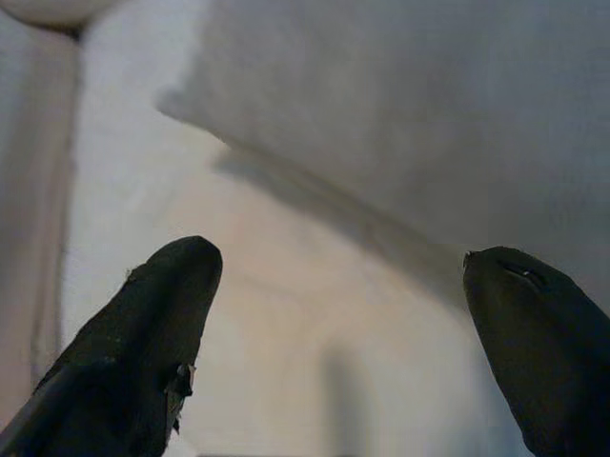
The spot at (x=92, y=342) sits 6.1 centimetres from the camera.
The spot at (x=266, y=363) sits 22.6 centimetres from the camera.
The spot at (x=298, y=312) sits 23.4 centimetres from the camera.
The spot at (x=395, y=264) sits 22.2 centimetres from the camera.
